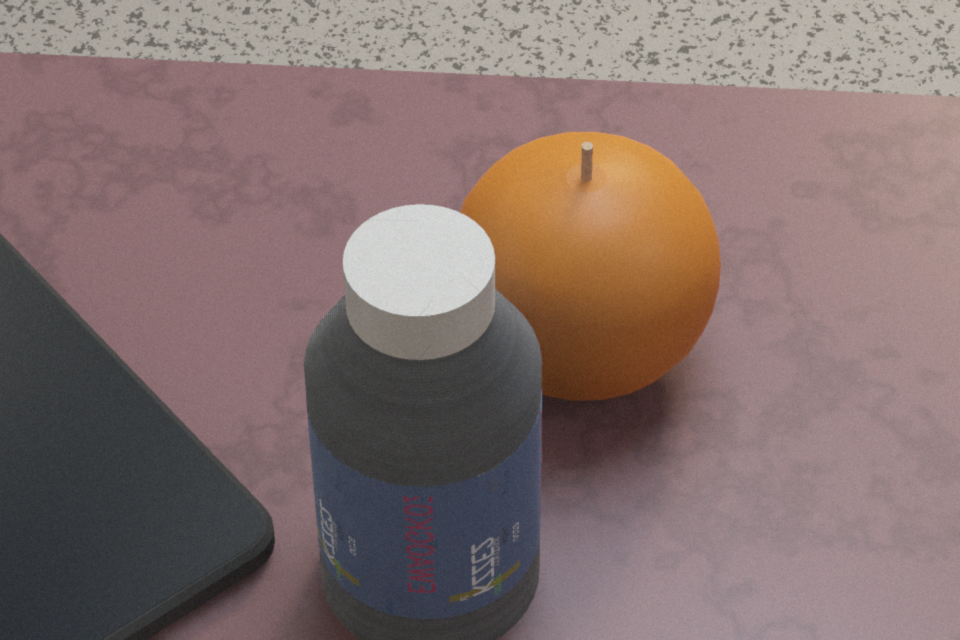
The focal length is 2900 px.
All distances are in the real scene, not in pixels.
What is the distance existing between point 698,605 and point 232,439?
0.116 meters

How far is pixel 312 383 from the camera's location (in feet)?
1.935

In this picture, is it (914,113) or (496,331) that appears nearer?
(496,331)

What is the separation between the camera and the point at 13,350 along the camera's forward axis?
2.236ft

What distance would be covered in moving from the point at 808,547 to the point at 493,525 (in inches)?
3.38

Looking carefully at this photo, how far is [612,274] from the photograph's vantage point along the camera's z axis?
63.9cm

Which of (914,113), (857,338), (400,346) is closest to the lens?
(400,346)

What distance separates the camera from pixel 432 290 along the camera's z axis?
567 millimetres

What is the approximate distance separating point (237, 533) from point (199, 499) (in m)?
0.013

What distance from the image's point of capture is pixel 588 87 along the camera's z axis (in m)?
0.751

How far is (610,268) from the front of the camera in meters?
0.639

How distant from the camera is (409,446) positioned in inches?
22.79

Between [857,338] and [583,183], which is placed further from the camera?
[857,338]

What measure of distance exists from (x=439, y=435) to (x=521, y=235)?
0.079 meters

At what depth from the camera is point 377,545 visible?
0.605 metres

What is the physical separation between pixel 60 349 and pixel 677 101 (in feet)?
0.574

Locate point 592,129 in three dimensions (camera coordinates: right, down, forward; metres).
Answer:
(0.029, -0.049, 0.740)

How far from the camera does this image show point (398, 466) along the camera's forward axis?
58.3cm

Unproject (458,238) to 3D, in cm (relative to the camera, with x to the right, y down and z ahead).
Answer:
(-0.4, -1.6, 57.6)

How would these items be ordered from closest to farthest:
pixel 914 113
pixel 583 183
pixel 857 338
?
1. pixel 583 183
2. pixel 857 338
3. pixel 914 113

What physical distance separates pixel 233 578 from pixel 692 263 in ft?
0.407

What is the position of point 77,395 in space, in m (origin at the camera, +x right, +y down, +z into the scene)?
(-0.093, 0.018, 0.672)
